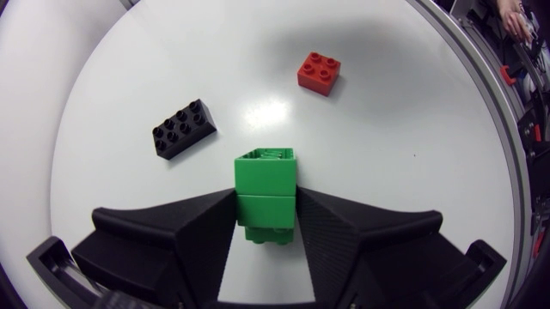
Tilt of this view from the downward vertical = 18 degrees
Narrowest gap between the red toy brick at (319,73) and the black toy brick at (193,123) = 84 millimeters
